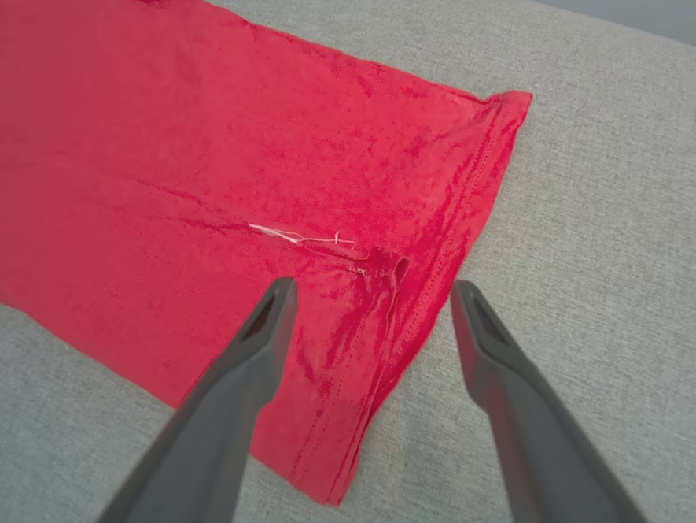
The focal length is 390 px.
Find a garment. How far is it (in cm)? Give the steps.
Position in the image: (187, 157)
Endpoints: (61, 338), (227, 12)
Span in pixels = sqrt((227 - 61)^2 + (338 - 12)^2) = 366 px
True span ≈ 23.5 cm
Depth = focal length * true span / span in pixels = 390 * 23.5 / 366 = 25.0 cm
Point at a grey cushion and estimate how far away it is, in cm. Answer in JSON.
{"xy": [665, 264], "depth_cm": 20.2}
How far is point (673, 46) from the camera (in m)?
0.270
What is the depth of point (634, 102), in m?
0.243
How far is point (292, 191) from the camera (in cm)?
21.8
